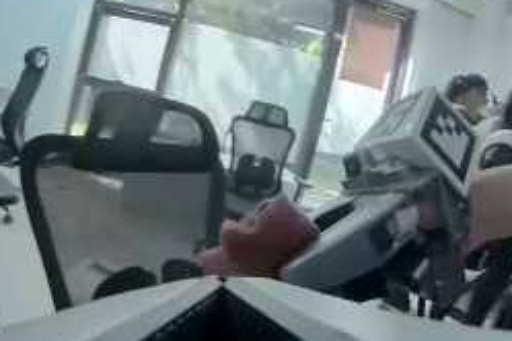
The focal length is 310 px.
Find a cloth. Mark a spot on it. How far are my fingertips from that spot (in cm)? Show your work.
Where the fingertips would meet: pixel (242, 271), depth ~ 11.0 cm
Cloth: pixel (264, 235), depth ~ 18.7 cm
Forward = object depth - fingertip depth = 18.7 - 11.0 = 7.7 cm
Right of the fingertips ~ 1.9 cm
Down from the fingertips ~ 1.3 cm
Straight-line distance = sqrt(forward**2 + right**2 + down**2) = sqrt(7.7**2 + 1.9**2 + 1.3**2) = 8.0 cm
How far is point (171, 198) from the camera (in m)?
0.716
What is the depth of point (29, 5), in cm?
295.2
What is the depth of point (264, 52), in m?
3.288
